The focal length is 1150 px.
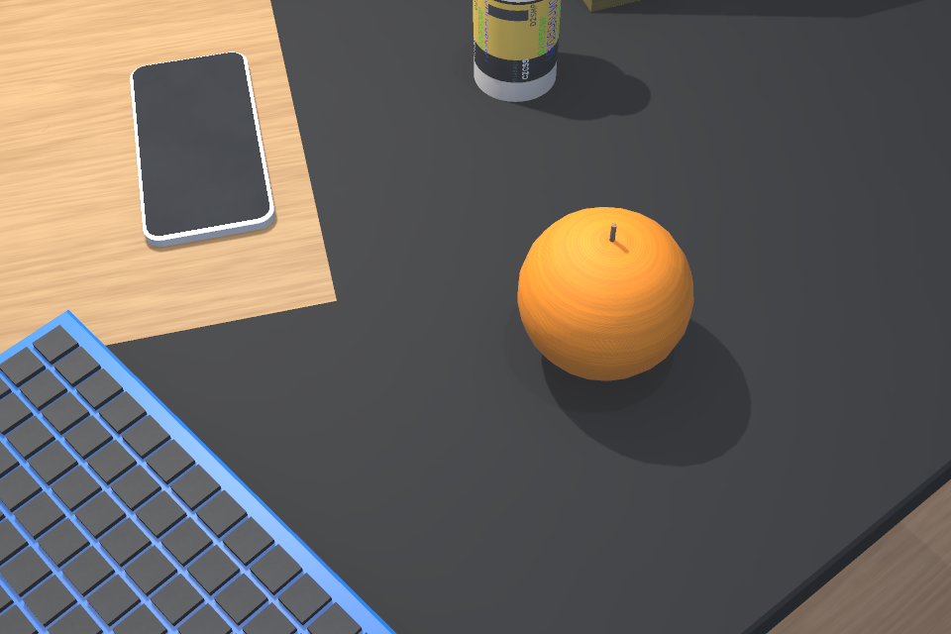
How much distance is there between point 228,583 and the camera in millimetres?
490

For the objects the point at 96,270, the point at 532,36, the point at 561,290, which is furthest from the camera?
the point at 532,36

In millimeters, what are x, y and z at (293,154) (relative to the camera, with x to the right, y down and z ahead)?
(-106, -95, 669)

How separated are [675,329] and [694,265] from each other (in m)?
0.096

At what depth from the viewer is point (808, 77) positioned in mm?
708

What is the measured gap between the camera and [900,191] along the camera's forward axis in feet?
2.128

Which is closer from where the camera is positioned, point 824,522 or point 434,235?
point 824,522

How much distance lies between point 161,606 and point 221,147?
11.21 inches

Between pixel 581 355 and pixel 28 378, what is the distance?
0.266m

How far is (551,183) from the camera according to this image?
65.4 centimetres

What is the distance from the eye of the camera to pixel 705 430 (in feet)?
1.812

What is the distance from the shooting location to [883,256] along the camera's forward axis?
0.619 m

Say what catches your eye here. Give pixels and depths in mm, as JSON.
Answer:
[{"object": "phone", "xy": [199, 150], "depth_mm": 660}]

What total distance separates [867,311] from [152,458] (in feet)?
1.197

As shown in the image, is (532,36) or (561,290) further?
(532,36)

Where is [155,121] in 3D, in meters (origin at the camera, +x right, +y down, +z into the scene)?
(-0.188, -0.115, 0.675)

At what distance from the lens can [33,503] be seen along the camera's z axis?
1.675 feet

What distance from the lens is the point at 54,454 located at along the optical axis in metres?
0.526
